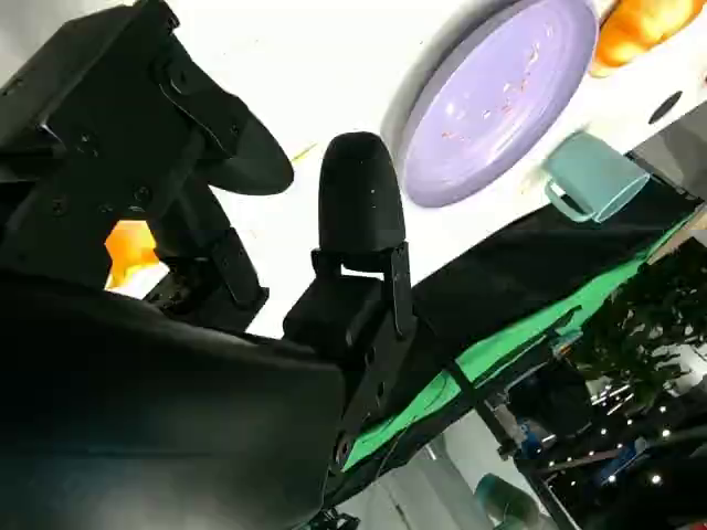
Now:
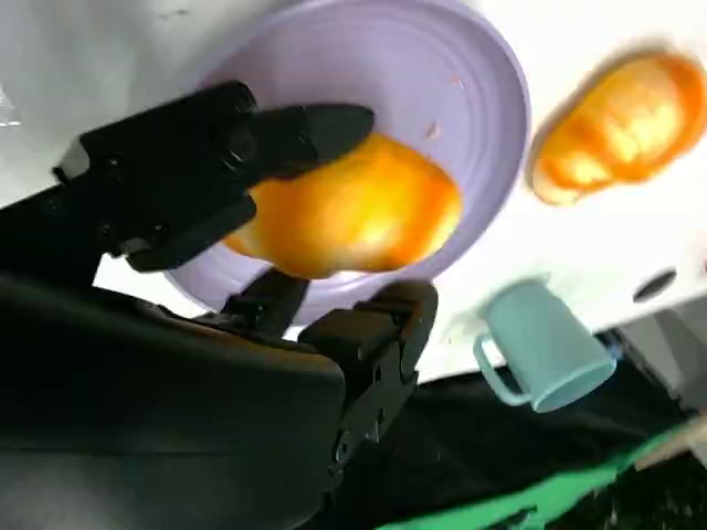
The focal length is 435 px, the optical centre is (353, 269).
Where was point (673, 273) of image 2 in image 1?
[679, 93]
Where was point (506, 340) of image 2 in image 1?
[567, 179]
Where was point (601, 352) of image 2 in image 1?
[638, 170]
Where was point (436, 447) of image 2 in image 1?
[500, 280]
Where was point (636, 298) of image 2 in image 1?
[652, 121]
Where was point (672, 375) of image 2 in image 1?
[675, 175]
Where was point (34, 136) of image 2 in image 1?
[342, 131]
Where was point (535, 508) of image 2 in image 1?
[580, 307]
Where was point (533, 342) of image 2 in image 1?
[588, 176]
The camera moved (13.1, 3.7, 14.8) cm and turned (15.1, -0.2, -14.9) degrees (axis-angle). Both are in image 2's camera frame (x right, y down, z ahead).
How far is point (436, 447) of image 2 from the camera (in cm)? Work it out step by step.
Match in image 1: (500, 280)
Lens distortion: small
With the camera's turn undone = (500, 280) rotated by (-15.1, 0.2, 14.9) degrees = (486, 438)
Disparity in x = 486 − 436 = 50 px
Pixels from centre = 486 − 353 = 133 px
Depth = (focal length × move right − pixels from centre × move ahead) ÷ disparity = (435 × 13.1 − 133 × 14.8) ÷ 50 = (5698.5 − 1968.4) ÷ 50 = 3730.1 ÷ 50 = 74.6 cm
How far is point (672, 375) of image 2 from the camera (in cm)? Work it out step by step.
Match in image 1: (675, 175)
Lens distortion: small
With the camera's turn undone = (675, 175) rotated by (-15.1, 0.2, 14.9) degrees = (677, 376)
Disparity in x = 677 − 672 = 5 px, too small to triangulate
Depth ≈ 136.4 cm
